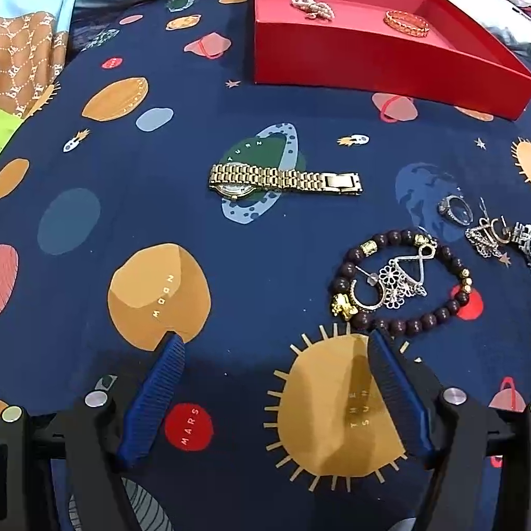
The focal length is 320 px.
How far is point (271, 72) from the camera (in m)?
0.194
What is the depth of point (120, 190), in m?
0.156
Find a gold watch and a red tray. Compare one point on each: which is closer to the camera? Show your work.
Gold watch: at (284, 180), depth ≈ 16.2 cm
Red tray: at (378, 60), depth ≈ 18.3 cm
Compare the depths: 16.2 < 18.3
Closer: gold watch
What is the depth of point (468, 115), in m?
0.209
